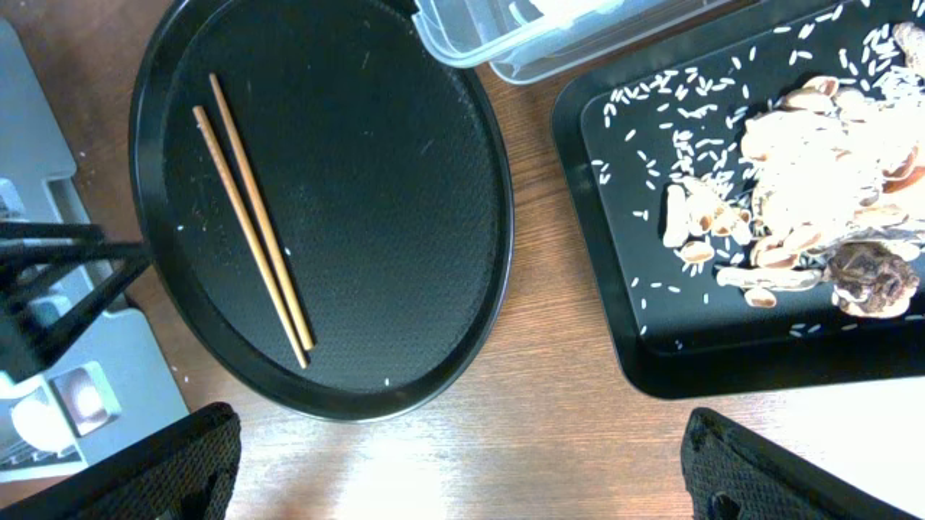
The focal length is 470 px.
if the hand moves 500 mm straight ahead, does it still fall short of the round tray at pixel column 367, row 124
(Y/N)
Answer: N
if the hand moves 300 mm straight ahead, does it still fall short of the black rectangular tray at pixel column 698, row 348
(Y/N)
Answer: N
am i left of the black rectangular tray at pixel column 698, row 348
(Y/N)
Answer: Y
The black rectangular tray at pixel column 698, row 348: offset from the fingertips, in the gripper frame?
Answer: right: 148 mm; down: 99 mm; forward: 169 mm
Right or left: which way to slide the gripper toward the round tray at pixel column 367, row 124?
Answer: left
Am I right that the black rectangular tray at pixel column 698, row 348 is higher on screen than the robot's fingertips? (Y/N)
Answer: Y
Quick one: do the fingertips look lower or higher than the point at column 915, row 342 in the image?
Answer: lower
